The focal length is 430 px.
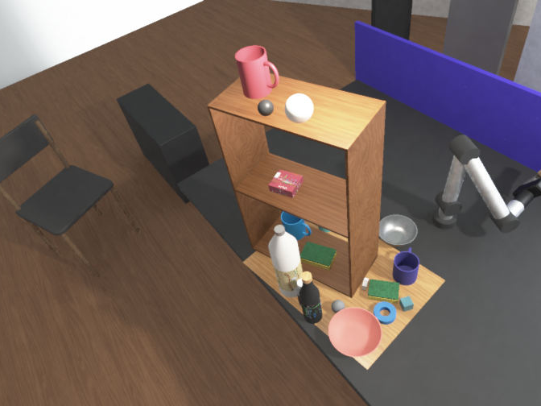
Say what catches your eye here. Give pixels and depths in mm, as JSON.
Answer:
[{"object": "box", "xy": [286, 183], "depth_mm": 1288}, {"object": "sponge", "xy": [318, 255], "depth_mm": 1472}, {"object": "block", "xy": [406, 304], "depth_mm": 1310}]

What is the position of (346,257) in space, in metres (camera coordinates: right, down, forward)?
(0.265, 0.189, 1.485)

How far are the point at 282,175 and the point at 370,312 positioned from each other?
49.7 centimetres

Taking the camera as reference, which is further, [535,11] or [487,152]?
[535,11]

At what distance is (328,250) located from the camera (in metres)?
1.481

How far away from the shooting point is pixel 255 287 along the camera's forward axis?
2.424m

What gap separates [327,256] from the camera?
1.464m

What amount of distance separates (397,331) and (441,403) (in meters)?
0.221

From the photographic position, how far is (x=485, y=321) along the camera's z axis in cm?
127.1

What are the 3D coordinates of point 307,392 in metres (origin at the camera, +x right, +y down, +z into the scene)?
(0.172, 0.887, 2.000)

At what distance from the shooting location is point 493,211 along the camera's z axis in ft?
4.443

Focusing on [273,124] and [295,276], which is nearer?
[273,124]

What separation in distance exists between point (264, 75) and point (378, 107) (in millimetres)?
292

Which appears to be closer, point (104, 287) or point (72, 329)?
point (72, 329)

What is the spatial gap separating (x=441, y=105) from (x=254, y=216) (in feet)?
3.209

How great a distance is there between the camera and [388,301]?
1351 mm

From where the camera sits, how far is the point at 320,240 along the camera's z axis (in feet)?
5.090

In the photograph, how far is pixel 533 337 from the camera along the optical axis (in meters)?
1.218
